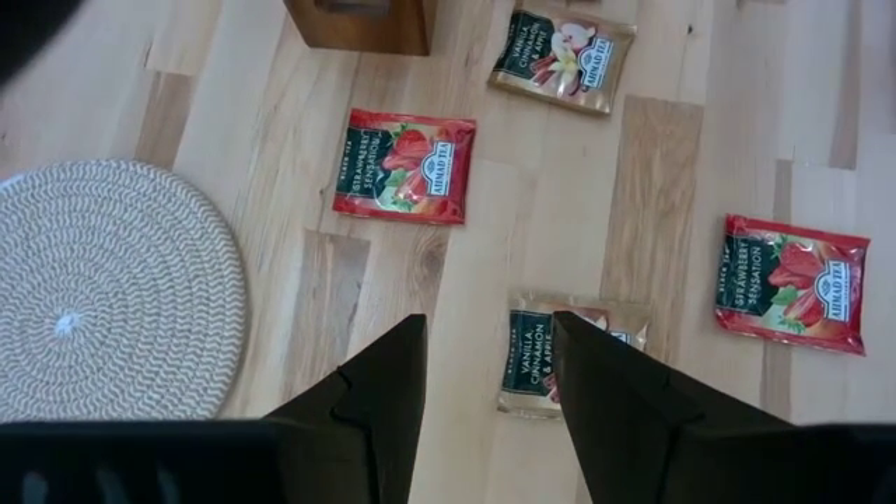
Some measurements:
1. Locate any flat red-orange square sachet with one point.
403,168
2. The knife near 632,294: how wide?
No knife in view
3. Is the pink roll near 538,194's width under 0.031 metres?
Not found
